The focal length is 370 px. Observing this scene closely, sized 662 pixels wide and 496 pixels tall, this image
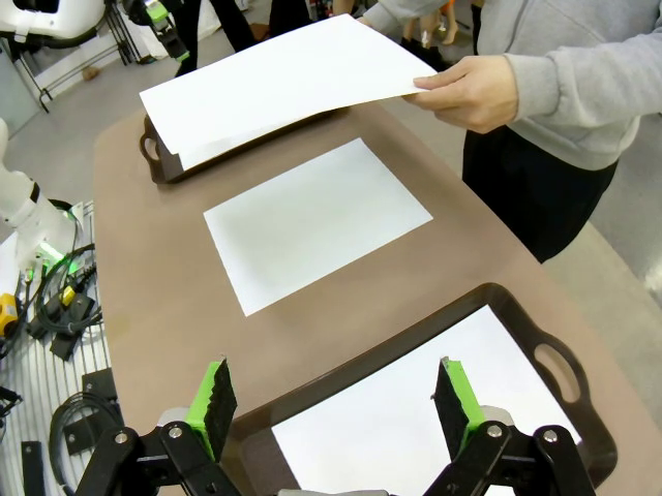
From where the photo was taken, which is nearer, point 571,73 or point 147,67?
point 571,73

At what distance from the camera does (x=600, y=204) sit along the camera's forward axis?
149.8 centimetres

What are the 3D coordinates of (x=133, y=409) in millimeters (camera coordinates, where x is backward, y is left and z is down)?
(-419, 264, 200)

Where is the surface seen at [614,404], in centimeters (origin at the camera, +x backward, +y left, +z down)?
(-34.2, -35.5, 18.2)

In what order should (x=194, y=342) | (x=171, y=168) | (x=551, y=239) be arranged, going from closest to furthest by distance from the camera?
(x=194, y=342) → (x=171, y=168) → (x=551, y=239)

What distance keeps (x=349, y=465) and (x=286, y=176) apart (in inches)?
17.45

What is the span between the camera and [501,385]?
38.1 centimetres

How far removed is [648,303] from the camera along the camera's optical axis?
3.952ft

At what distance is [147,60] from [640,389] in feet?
14.756

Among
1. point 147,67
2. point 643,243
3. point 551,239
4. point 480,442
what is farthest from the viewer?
point 147,67

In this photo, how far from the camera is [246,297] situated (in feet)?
1.606

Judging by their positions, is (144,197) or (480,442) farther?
(144,197)

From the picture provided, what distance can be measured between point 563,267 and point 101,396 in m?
1.630

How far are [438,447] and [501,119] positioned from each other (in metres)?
0.362

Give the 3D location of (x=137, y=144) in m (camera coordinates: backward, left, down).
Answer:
(-0.724, 0.434, -0.258)

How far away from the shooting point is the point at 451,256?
48.4 centimetres

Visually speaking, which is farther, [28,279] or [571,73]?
[28,279]

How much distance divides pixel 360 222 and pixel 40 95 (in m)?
4.575

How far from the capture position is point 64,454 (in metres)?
0.512

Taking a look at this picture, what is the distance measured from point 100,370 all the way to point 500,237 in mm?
741

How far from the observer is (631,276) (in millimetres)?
1283

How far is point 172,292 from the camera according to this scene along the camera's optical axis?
508 millimetres

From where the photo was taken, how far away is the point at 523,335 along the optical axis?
1.312 feet
